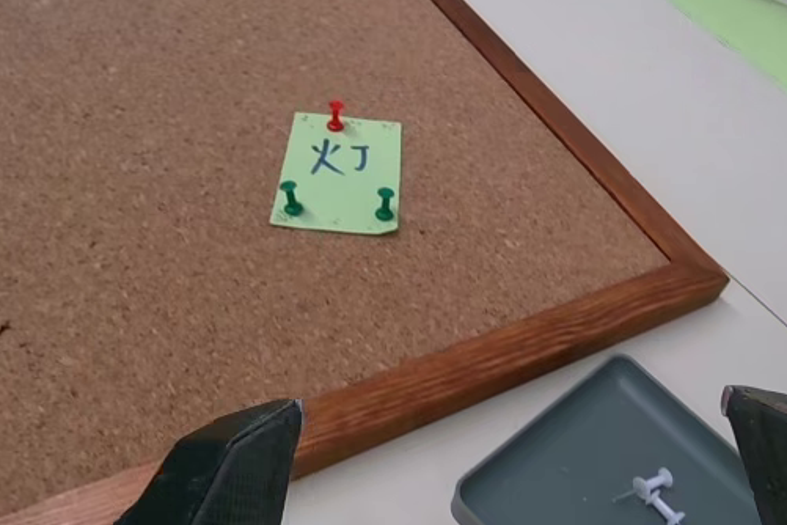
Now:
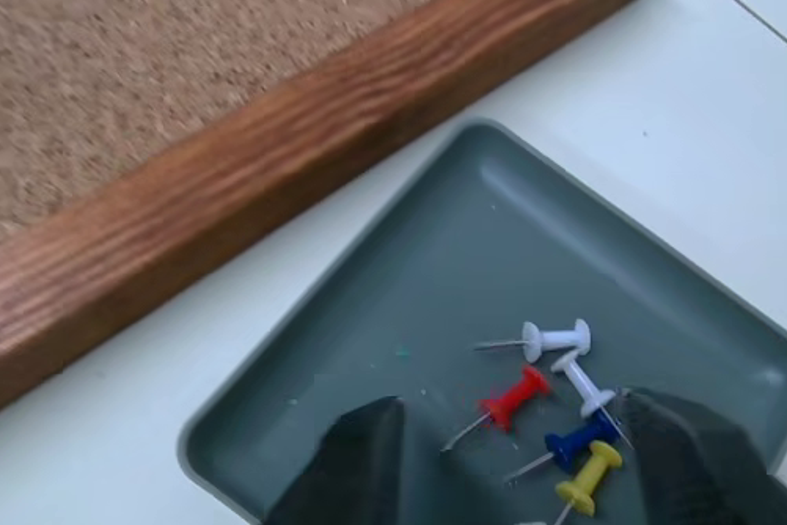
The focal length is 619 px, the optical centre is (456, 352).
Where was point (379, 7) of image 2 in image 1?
[571, 289]
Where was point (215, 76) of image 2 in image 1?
[485, 310]
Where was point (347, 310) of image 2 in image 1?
[539, 441]
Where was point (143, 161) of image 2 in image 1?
[448, 345]
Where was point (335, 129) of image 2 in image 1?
[546, 347]
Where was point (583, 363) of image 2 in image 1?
[665, 497]
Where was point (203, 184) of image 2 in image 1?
[478, 362]
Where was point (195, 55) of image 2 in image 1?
[476, 298]
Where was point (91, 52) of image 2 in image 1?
[426, 289]
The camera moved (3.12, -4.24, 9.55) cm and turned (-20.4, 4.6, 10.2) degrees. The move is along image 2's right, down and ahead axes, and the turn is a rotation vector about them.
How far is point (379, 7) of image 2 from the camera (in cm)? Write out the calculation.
In image 1: (571, 289)
Lens distortion: small
With the camera's turn undone = (571, 289) rotated by (20.4, -4.6, -10.2) degrees = (495, 33)
Parallax in x = 495 − 379 = 116 px
Pixels from centre = 495 − 456 = 39 px
Depth = (focal length × move right − pixels from centre × move ahead) ÷ parallax = (619 × 3.12 − 39 × 9.55) ÷ 116 = (1931.28 − 372.45) ÷ 116 = 1558.83 ÷ 116 = 13.4 cm
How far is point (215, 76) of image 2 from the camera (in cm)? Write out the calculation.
In image 1: (485, 310)
Lens distortion: small
With the camera's turn undone = (485, 310) rotated by (20.4, -4.6, -10.2) degrees = (406, 73)
Parallax in x = 406 − 215 = 191 px
Pixels from centre = 406 − 456 = -50 px
Depth = (focal length × move right − pixels from centre × move ahead) ÷ parallax = (619 × 3.12 − (-50) × 9.55) ÷ 191 = (1931.28 − (-477.5)) ÷ 191 = 2408.78 ÷ 191 = 12.6 cm
